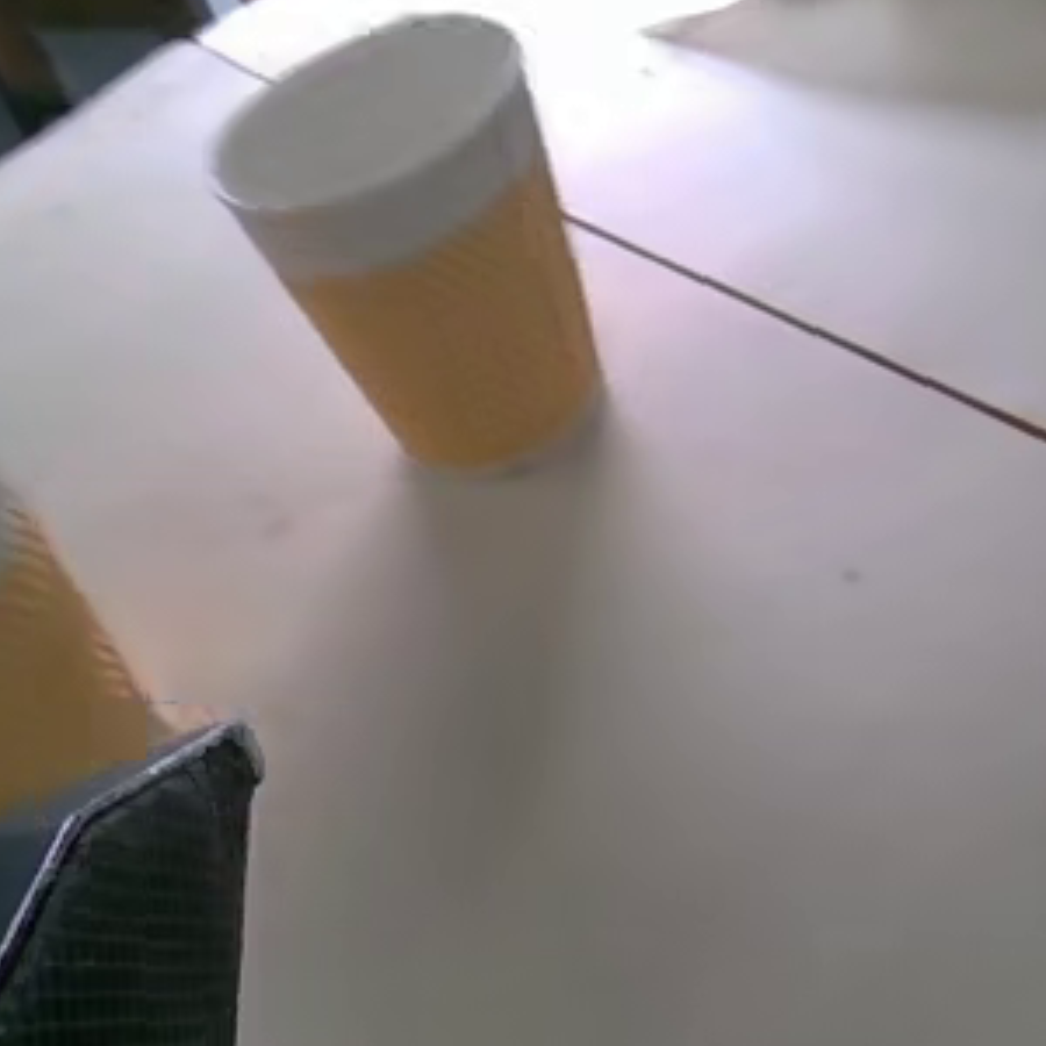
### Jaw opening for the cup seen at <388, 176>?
I'd estimate 6.0 cm.

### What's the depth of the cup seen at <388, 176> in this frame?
Roughly 27.5 cm from the viewpoint.

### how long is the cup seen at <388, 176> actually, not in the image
I'd put the cup seen at <388, 176> at 9.8 cm.

